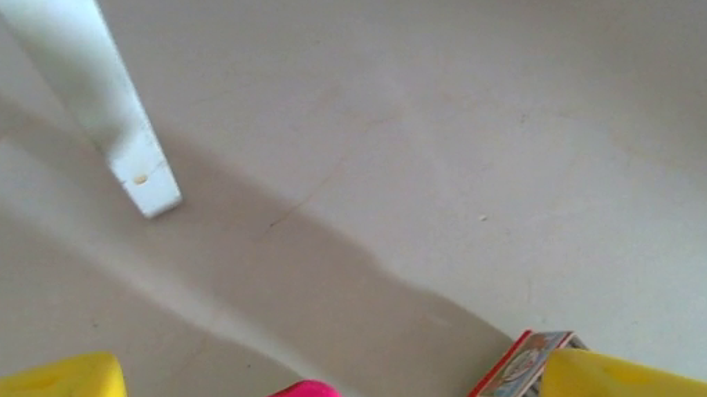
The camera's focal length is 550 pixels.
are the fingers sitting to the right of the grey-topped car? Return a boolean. false
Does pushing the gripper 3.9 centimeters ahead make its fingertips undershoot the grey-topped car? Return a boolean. false
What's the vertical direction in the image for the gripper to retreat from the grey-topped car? up
